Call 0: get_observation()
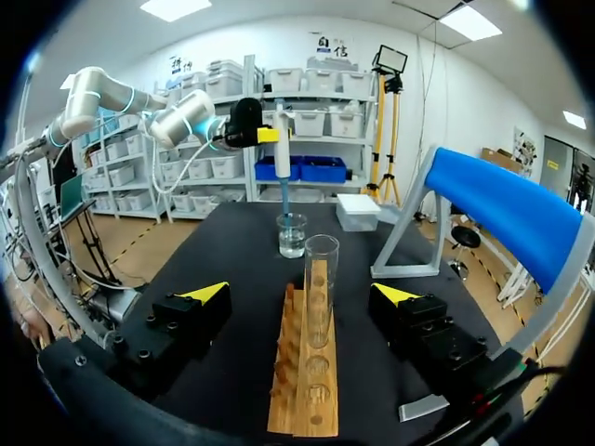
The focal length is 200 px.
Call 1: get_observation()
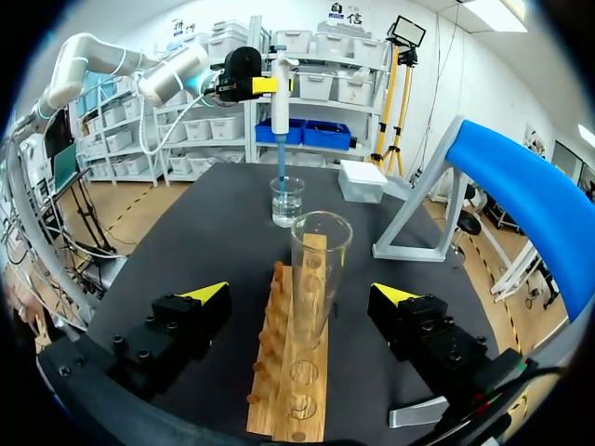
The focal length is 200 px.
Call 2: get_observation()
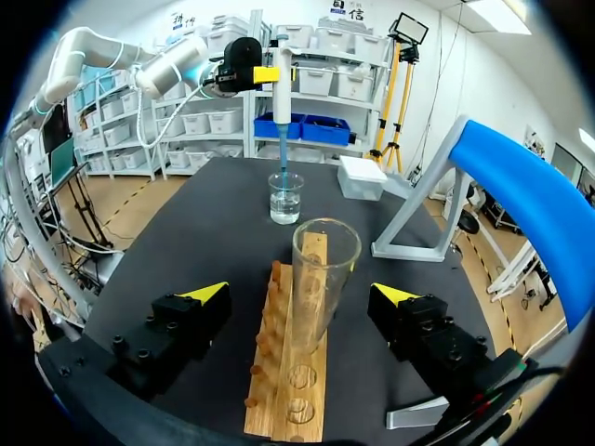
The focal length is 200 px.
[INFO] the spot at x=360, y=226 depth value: 0.40 meters.
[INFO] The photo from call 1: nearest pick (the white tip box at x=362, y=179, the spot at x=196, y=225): The spot at x=196, y=225.
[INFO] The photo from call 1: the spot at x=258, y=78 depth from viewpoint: 0.23 meters.
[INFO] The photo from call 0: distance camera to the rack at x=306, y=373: 0.13 meters.
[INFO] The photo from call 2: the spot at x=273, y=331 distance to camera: 0.20 meters.
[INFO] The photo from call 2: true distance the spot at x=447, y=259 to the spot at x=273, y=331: 0.37 meters.
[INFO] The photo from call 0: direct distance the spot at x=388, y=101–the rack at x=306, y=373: 2.49 meters.
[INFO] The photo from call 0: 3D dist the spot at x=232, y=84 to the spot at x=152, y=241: 1.89 meters.
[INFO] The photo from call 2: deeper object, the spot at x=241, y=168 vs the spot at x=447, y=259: The spot at x=241, y=168.
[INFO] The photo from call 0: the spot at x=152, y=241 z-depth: 1.73 meters.
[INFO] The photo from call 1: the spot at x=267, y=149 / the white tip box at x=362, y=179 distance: 1.82 meters.
